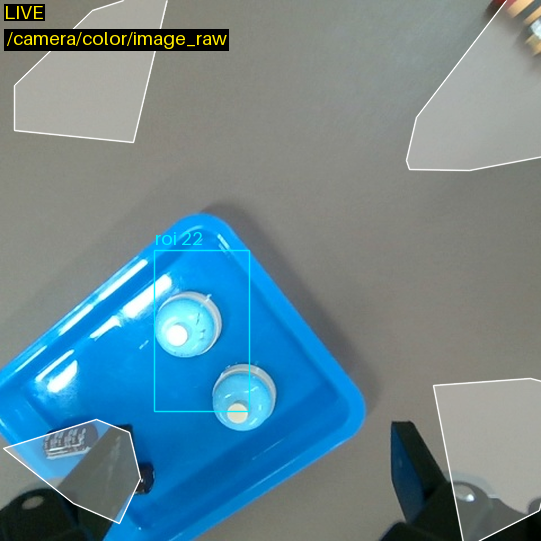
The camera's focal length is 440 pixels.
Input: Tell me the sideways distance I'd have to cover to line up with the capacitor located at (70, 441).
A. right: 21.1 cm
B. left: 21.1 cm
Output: B. left: 21.1 cm
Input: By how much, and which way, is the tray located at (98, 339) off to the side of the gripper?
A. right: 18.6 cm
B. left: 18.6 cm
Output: B. left: 18.6 cm
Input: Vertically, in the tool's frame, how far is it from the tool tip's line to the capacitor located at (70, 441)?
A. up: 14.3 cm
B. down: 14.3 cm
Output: B. down: 14.3 cm
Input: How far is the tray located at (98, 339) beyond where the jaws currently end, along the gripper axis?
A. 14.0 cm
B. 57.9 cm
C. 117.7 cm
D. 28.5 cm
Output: D. 28.5 cm
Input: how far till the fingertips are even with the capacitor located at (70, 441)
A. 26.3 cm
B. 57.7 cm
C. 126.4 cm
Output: A. 26.3 cm
